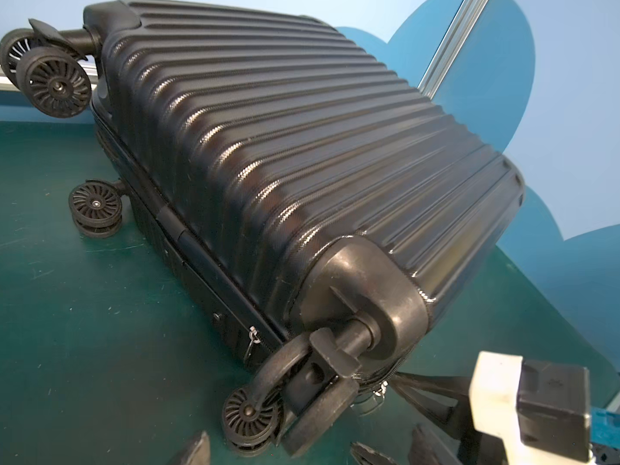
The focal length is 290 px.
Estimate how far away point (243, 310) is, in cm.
21.2
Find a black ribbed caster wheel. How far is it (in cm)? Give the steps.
Position in the image: (53, 81)
Endpoints: (30, 102), (77, 62)
Size in the image = √((77 - 30)² + (102 - 62)²) = 62 px
Real size ≈ 4.5 cm
Depth = focal length · real size / size in the image = 290 · 4.5 / 62 = 21.0 cm
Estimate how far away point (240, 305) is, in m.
0.213
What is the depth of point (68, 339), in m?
0.278
